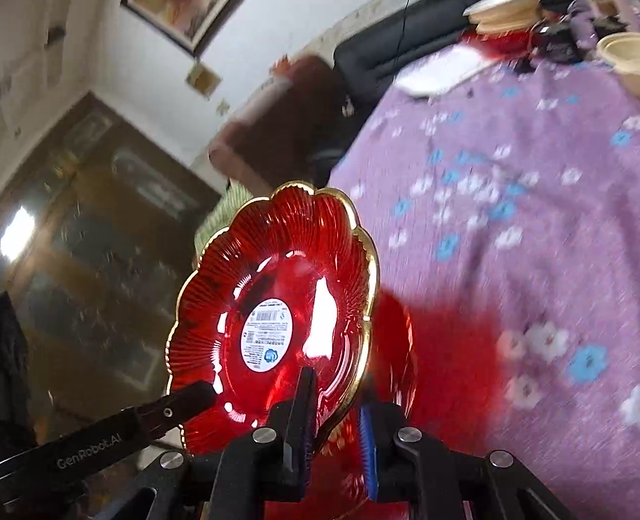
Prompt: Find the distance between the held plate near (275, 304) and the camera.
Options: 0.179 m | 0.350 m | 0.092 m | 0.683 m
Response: 0.179 m

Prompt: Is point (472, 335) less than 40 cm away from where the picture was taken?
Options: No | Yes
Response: Yes

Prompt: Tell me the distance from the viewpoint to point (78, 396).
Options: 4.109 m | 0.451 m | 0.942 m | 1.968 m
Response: 1.968 m

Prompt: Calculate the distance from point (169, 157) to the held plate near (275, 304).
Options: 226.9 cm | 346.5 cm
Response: 346.5 cm

